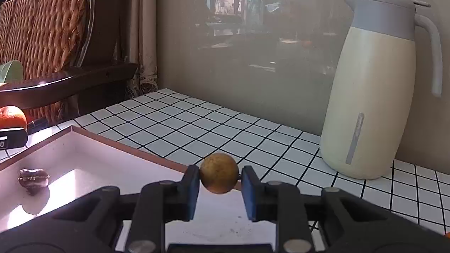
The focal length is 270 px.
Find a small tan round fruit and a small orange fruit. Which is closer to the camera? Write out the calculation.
Small tan round fruit: at (218, 169), depth ≈ 13.5 cm
Small orange fruit: at (7, 117), depth ≈ 19.8 cm
Depths: 13.5 < 19.8
Closer to the camera: small tan round fruit
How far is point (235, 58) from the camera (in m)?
0.591
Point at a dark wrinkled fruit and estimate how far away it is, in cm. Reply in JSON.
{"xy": [31, 179], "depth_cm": 25.6}
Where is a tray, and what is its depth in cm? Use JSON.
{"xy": [80, 160], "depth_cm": 35.2}
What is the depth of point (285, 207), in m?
0.078
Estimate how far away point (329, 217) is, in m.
0.077
